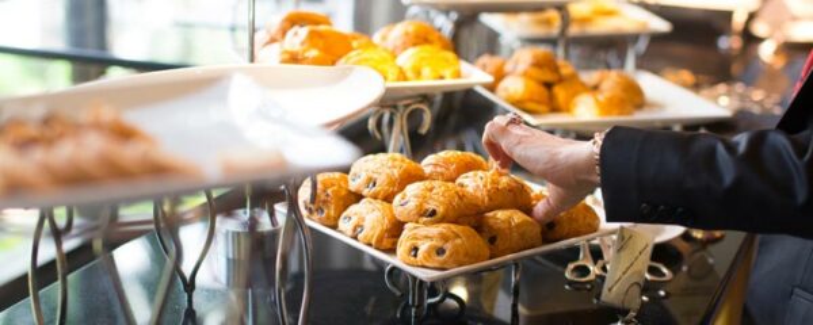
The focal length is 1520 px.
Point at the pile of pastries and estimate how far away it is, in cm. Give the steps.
Location: (436, 210)
Endpoints: (298, 197), (596, 226)
Size in pixels = sqrt((596 - 298)^2 + (226 - 197)^2) = 299 px
Physical size: about 31.1 cm
Depth = focal length * physical size / size in pixels = 1520 * 31.1 / 299 = 158.1 cm
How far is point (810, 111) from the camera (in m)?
1.52
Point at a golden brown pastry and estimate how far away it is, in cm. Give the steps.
Location: (441, 245)
Endpoints: (399, 244), (487, 248)
Size in pixels = sqrt((487 - 399)^2 + (248 - 244)^2) = 88 px
Physical size: about 8.7 cm
Depth = focal length * physical size / size in pixels = 1520 * 8.7 / 88 = 150.3 cm
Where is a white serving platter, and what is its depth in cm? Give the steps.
Location: (453, 271)
Endpoints: (277, 214), (613, 233)
Size in pixels = sqrt((613 - 277)^2 + (233 - 214)^2) = 337 px
Physical size: about 32.5 cm
Depth = focal length * physical size / size in pixels = 1520 * 32.5 / 337 = 146.6 cm
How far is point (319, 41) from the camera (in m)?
1.90
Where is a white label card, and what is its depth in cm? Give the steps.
Location: (628, 270)
Endpoints: (619, 306), (636, 230)
Size in pixels = sqrt((636 - 619)^2 + (306 - 230)^2) = 78 px
Physical size: about 8.3 cm
Depth = focal length * physical size / size in pixels = 1520 * 8.3 / 78 = 161.7 cm
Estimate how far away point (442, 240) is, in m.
1.50
